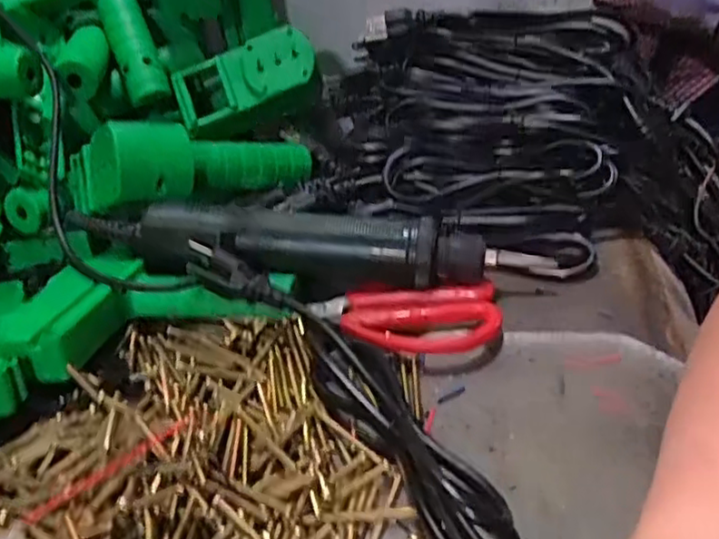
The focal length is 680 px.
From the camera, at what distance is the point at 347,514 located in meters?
0.277

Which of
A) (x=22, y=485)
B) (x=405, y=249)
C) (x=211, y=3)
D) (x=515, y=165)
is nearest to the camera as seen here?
(x=22, y=485)

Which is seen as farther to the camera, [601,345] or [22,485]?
[601,345]

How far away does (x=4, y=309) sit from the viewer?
41.6cm

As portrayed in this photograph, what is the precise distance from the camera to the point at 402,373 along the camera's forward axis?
0.357 metres

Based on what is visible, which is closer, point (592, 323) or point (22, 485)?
point (22, 485)

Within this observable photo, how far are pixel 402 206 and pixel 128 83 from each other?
25.4 centimetres

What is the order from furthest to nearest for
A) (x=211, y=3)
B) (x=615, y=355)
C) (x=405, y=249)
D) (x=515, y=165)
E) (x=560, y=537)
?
(x=211, y=3) > (x=515, y=165) > (x=405, y=249) > (x=615, y=355) > (x=560, y=537)

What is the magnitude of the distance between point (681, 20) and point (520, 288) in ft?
2.787

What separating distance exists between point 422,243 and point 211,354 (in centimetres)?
13.9

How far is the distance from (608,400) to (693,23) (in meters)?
0.941

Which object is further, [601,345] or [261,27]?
[261,27]

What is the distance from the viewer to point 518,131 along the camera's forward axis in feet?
1.630

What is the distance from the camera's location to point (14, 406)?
33.6cm

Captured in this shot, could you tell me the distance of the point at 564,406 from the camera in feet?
1.075

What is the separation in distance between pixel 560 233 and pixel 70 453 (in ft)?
1.034

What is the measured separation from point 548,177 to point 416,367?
185 millimetres

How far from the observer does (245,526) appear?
0.873 feet

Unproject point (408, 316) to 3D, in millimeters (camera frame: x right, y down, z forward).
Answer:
(28, 26, 382)

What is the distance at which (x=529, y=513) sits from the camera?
27.9 cm

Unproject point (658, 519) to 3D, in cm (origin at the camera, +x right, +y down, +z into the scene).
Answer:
(8.6, 7.2, 19.6)

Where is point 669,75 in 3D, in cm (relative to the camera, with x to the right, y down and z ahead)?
(50.2, -31.4, 109.5)

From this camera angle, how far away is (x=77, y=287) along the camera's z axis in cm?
41.3
